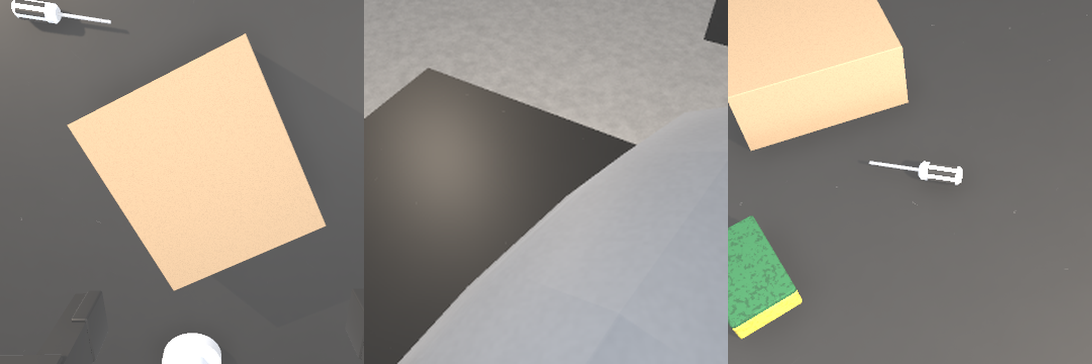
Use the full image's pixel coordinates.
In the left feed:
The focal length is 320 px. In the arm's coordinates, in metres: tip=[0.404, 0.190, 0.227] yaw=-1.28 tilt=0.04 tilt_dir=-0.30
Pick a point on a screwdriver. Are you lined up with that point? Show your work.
Screwdriver: at (44, 12)
Where the gripper would land: (222, 169)
Offset right in the picture ≈ -0.178 m
Offset up in the picture ≈ 0.149 m
Picture right, in the arm's axes = (cos(yaw), sin(yaw)) = (cos(-1.28), sin(-1.28)) = (0.287, -0.958)
Picture up, in the arm's axes = (-sin(yaw), cos(yaw)) = (0.958, 0.287)
Move = offset right × picture right + offset up × picture up = -0.178 × (0.287, -0.958) + 0.149 × (0.958, 0.287) = (0.092, 0.213) m
Goal = tip + move = (0.404, 0.190) + (0.092, 0.213) = (0.496, 0.403) m
Distance to move = √(0.092² + 0.213²) = 0.232 m
Lined up (within 0.02 m)? 0.232 ≥ 0.02, so no
